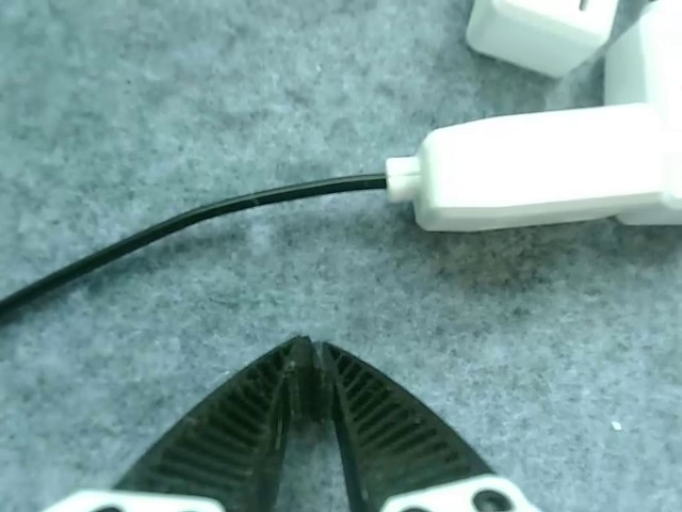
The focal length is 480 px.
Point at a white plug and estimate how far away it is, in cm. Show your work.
Position in the image: (544, 36)
Opposite edges: (467, 38), (607, 38)
Apparent span = 607 − 467 = 140 px
Actual span ≈ 3.3 cm
Distance from the camera = focal length × actual span / apparent span = 480 × 3.3 / 140 = 11.3 cm
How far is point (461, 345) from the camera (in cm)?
12.2
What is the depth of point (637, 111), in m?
0.10
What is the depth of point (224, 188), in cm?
12.0
